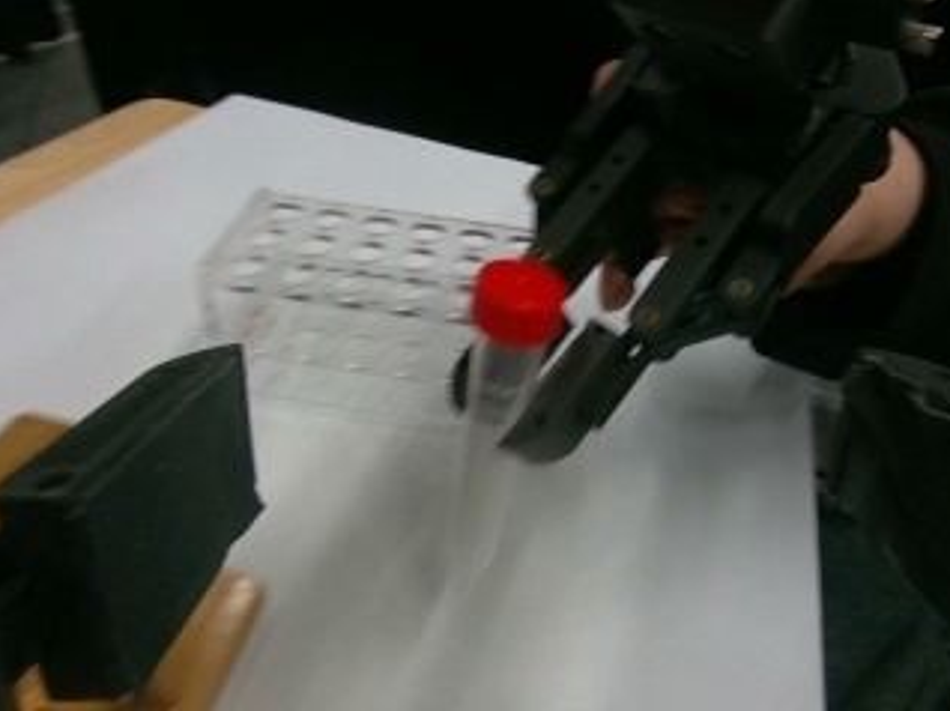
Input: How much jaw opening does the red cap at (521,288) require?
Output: about 2.0 cm
